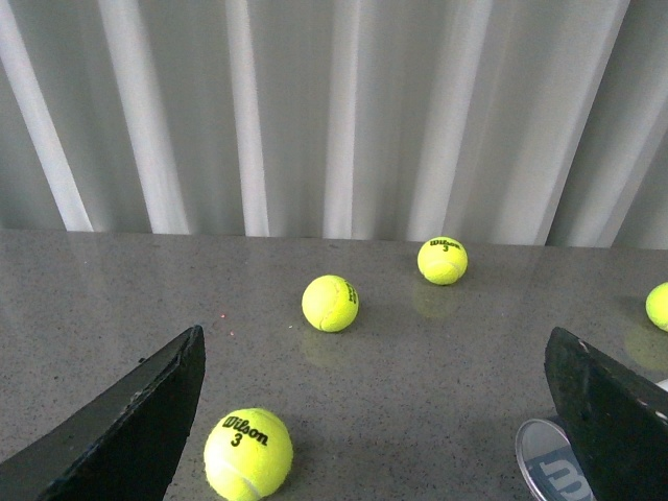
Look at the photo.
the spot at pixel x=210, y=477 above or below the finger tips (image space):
below
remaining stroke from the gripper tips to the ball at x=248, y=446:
12.0cm
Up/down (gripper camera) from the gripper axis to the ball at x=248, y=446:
down
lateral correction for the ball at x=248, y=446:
left
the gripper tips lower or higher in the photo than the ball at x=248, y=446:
higher
